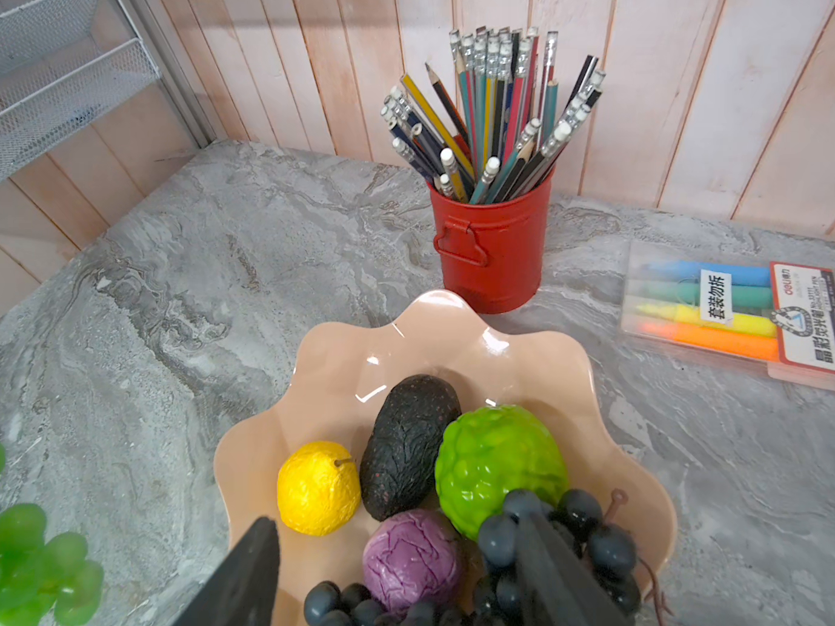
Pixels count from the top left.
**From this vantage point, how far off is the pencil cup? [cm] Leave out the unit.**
30.2

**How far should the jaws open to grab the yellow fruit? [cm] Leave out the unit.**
4.9

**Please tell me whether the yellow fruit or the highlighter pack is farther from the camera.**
highlighter pack

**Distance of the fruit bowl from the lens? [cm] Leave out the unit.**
27.2

